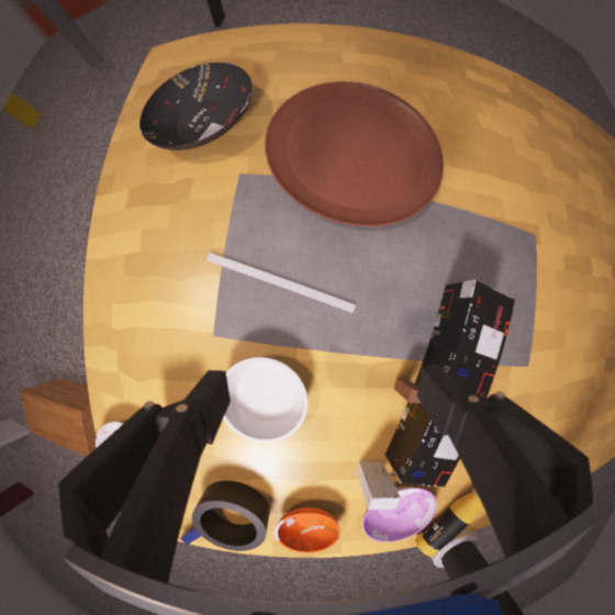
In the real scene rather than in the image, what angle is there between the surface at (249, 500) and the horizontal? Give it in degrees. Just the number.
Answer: 90
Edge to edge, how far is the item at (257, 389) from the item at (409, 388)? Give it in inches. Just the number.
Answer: 4
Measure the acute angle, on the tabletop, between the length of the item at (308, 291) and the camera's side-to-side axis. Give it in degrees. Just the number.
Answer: 20
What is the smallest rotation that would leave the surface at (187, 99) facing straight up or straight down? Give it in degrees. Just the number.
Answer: 42
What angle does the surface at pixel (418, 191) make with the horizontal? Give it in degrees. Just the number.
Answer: 22
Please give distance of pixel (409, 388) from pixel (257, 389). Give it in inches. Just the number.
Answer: 7
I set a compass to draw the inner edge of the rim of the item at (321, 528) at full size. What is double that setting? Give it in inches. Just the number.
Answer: 3
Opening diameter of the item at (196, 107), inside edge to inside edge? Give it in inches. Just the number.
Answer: 6
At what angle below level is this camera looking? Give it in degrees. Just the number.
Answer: 89
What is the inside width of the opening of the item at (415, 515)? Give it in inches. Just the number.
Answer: 4
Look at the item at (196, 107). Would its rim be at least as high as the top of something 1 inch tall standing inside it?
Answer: Yes.
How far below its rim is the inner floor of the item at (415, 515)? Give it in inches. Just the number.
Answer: 1
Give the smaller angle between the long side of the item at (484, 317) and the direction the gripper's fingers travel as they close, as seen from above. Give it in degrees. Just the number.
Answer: 71
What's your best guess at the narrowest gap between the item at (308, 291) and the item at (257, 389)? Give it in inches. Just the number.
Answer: 3
